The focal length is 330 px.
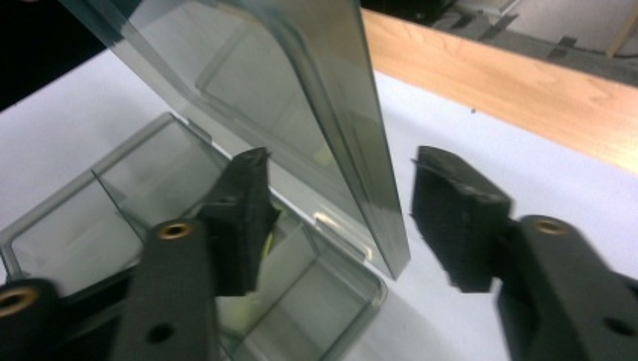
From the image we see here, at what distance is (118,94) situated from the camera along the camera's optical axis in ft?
1.142

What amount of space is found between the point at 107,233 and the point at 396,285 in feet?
0.561

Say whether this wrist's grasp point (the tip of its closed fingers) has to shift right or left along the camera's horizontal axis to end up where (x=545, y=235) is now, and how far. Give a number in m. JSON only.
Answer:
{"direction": "right", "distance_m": 0.039}

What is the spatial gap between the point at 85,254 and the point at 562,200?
27.8 cm

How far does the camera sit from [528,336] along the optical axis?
0.205ft

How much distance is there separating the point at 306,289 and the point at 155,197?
111 mm

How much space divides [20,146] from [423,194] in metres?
0.406

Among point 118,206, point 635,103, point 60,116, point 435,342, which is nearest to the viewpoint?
point 435,342

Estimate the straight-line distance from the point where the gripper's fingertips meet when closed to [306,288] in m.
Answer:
0.091

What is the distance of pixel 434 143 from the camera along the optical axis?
227 millimetres

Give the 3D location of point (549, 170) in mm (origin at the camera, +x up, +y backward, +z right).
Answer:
(7, -198, 142)

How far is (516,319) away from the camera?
0.222 ft

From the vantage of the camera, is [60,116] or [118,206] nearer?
[118,206]

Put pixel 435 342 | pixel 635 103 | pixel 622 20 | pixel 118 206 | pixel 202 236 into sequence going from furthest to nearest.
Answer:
pixel 622 20
pixel 635 103
pixel 118 206
pixel 435 342
pixel 202 236

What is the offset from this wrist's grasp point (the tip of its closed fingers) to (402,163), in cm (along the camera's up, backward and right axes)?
(2.1, -11.1, 4.9)

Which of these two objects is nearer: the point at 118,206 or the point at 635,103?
the point at 118,206

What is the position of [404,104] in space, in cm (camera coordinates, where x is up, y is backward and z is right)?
(6.0, -25.3, 6.7)

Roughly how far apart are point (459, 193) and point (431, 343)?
11.3 centimetres

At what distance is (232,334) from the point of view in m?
0.167

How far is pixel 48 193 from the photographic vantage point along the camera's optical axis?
27.5 centimetres

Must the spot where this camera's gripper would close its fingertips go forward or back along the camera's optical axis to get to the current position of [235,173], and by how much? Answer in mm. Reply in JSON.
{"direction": "back", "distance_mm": 21}

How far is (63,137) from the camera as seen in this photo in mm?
320

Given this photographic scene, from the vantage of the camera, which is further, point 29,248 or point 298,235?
point 29,248

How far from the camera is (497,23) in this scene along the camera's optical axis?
1.428m

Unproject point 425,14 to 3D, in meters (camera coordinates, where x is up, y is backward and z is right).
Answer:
(0.802, -1.556, 0.515)

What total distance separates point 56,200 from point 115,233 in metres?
0.051

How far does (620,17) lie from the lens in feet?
4.205
